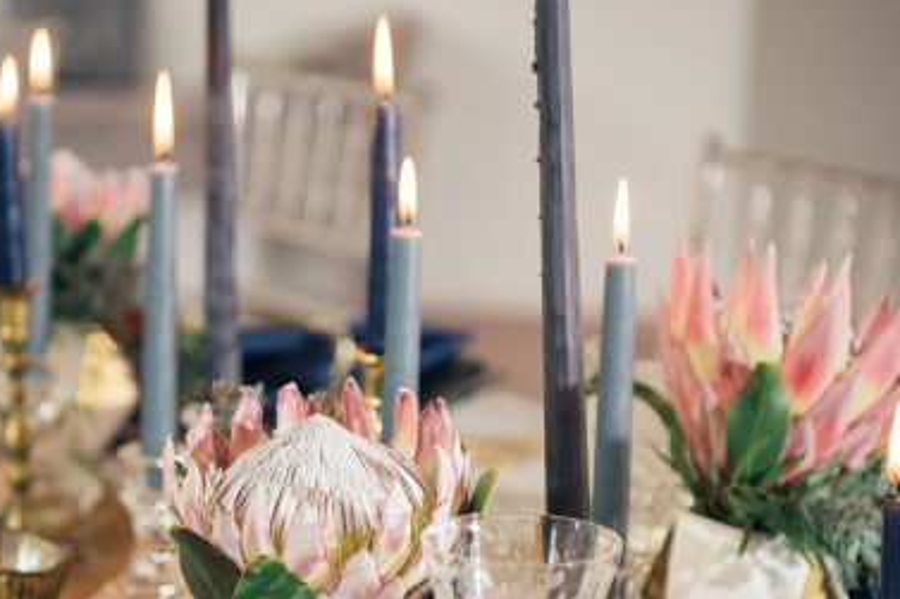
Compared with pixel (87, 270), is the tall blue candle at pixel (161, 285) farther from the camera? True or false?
false

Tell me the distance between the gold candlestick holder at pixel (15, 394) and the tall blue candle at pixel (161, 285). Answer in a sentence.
They're about 0.18m apart.

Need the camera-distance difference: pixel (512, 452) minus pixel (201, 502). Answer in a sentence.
Pixel (512, 452) sits 0.56m further back.

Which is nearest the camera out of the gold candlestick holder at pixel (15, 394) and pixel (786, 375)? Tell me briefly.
pixel (786, 375)

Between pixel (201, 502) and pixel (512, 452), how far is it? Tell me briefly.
Around 0.58m.

